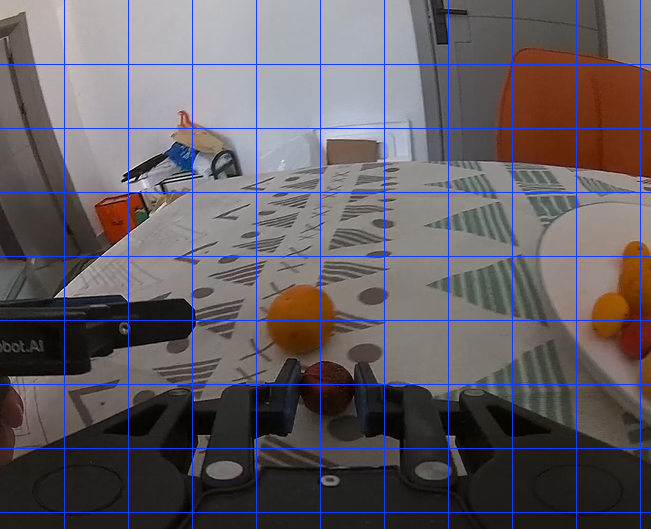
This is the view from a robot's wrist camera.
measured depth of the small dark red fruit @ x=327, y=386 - 4.8 in
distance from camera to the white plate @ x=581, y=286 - 6.7 in
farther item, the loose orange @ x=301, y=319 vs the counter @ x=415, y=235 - the counter
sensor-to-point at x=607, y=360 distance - 5.3 in
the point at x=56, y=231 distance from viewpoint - 85.8 in
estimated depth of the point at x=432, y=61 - 50.9 in
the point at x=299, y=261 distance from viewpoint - 10.6 in
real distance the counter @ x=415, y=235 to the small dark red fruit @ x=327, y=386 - 7.1 in
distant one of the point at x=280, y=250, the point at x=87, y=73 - the point at x=87, y=73
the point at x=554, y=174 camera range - 13.4 in
